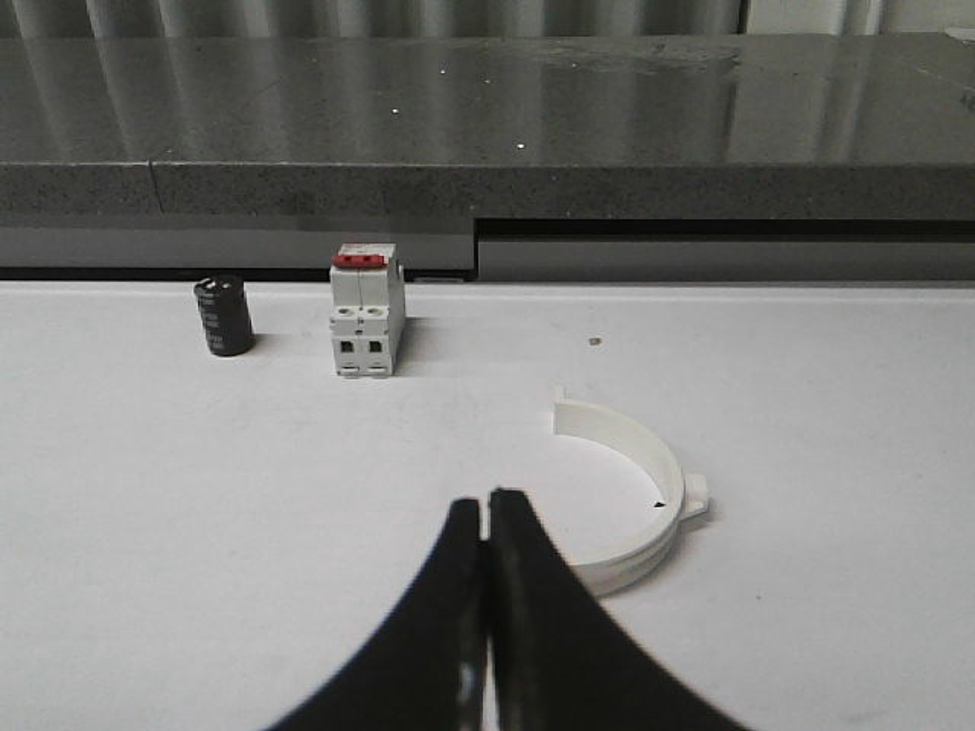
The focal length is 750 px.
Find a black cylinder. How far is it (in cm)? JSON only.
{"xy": [223, 316], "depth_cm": 47.9}
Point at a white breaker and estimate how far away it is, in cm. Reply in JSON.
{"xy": [367, 309], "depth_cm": 45.7}
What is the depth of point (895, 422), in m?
0.42
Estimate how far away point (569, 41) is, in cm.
96.9
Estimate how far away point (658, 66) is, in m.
0.82
